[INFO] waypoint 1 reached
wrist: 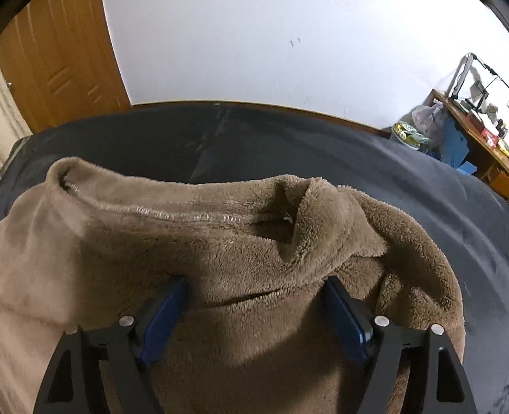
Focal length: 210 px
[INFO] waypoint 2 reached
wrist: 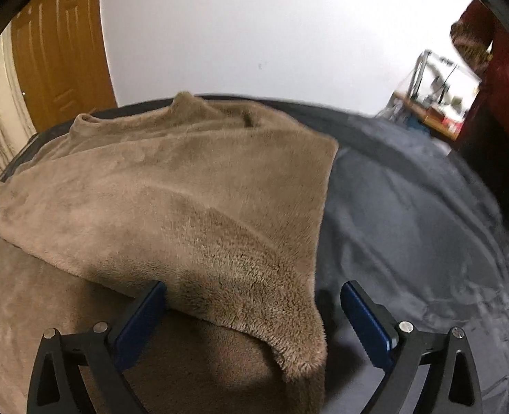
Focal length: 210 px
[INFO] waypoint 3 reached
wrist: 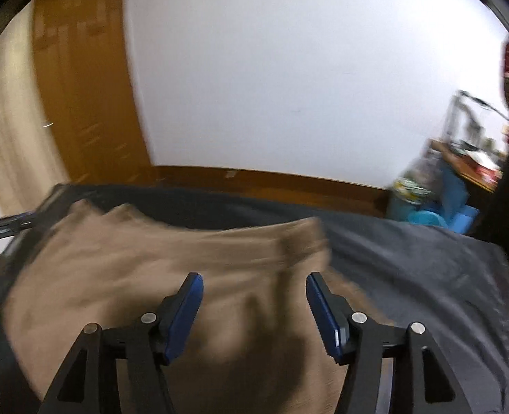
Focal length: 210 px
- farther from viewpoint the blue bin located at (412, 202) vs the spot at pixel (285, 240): the blue bin located at (412, 202)
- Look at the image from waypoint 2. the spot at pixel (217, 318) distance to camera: 9 centimeters
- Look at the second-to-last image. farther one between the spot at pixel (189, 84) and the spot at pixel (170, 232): the spot at pixel (189, 84)
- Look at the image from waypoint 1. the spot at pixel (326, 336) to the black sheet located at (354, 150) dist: 17 centimeters
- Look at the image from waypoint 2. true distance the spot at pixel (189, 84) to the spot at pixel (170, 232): 150 centimeters
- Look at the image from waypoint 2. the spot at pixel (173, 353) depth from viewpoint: 8 centimeters
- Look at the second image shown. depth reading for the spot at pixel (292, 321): 8 centimeters
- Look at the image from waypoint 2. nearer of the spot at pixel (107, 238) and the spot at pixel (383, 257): the spot at pixel (107, 238)
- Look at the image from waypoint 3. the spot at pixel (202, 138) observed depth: 151 centimeters
